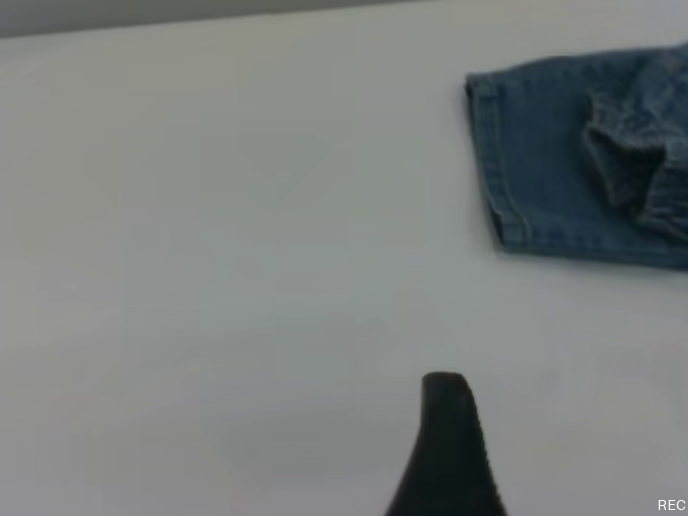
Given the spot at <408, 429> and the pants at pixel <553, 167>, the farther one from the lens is the pants at pixel <553, 167>.
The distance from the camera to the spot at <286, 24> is 68.1 centimetres.
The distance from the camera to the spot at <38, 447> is 43.7 centimetres.
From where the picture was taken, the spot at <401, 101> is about 61.5 centimetres away.
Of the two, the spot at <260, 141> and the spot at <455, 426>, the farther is the spot at <260, 141>.
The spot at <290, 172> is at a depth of 56.7 centimetres.
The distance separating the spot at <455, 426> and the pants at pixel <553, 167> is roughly 48.8 centimetres.
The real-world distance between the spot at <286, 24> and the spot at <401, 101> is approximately 15.1 centimetres.
